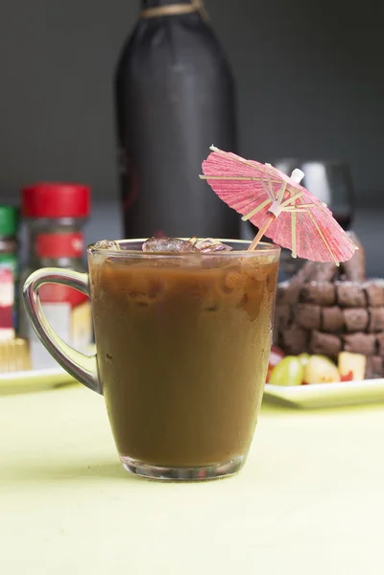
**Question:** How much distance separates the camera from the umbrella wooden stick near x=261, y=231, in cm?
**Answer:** The depth is 56.8 centimetres.

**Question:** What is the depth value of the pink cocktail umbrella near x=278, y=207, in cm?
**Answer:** Its depth is about 56.8 centimetres.

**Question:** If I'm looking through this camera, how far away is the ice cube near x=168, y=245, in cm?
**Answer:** That's 57.2 centimetres.

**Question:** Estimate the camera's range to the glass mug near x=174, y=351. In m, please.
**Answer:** It's 0.562 metres away.

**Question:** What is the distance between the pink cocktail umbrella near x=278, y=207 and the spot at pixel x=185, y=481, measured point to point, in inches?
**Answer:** approx 4.5 inches

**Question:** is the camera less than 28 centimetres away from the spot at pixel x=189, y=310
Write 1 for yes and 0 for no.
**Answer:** 0

